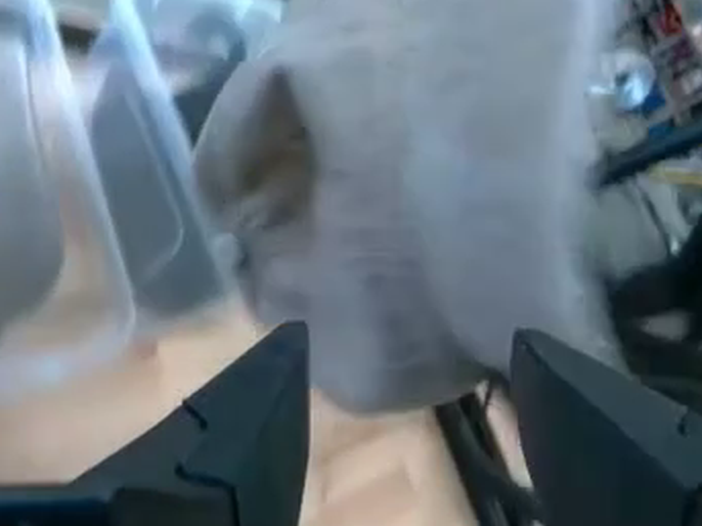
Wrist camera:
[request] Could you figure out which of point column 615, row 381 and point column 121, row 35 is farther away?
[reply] point column 121, row 35
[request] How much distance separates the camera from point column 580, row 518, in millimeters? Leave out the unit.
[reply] 83
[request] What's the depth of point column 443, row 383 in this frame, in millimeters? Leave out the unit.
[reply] 205
